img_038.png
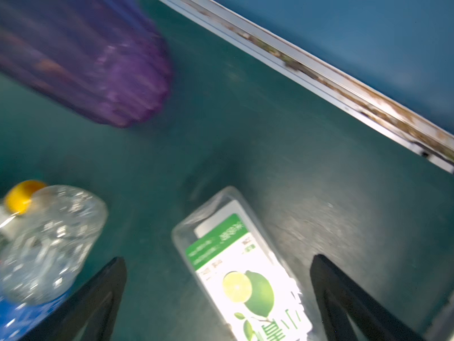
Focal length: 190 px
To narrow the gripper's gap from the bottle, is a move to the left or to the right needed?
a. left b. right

a. left

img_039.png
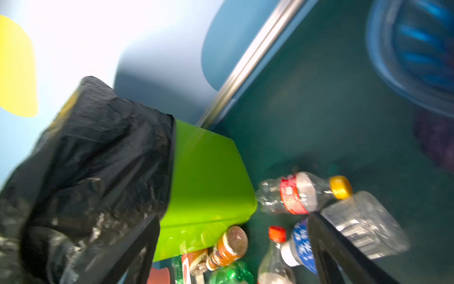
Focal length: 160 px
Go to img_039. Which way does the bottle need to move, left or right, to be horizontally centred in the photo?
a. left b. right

a. left

